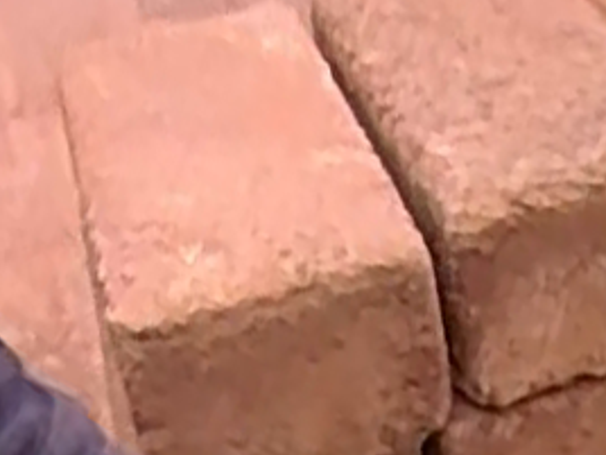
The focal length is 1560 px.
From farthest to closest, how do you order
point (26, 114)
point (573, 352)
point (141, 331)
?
point (26, 114), point (573, 352), point (141, 331)

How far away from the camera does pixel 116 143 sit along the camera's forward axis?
0.57 meters

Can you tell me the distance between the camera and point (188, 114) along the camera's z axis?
1.870 ft

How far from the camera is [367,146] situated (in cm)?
54.1

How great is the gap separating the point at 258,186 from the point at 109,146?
0.07 meters

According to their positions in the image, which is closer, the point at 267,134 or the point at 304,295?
the point at 304,295

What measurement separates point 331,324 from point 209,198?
0.214 feet

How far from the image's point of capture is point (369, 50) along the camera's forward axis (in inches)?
23.55

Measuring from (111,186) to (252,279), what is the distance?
0.283 ft

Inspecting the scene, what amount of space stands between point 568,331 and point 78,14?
771 millimetres

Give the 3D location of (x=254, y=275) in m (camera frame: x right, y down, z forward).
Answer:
(-0.015, 0.014, 0.479)

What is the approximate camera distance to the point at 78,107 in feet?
2.01

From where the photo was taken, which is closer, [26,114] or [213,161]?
[213,161]

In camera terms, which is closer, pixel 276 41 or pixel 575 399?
pixel 575 399

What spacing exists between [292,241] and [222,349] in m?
0.04

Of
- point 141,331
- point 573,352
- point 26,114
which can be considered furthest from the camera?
point 26,114

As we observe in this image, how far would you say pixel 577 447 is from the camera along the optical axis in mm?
550

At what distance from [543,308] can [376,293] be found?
0.07 metres

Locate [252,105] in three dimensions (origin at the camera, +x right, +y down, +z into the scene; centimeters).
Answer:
(-1.9, -4.5, 57.7)

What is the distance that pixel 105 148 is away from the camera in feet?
1.88

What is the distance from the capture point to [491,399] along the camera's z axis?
20.99 inches

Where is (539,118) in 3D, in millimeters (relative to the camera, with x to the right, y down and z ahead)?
(80, -37, 525)

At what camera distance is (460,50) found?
0.58m
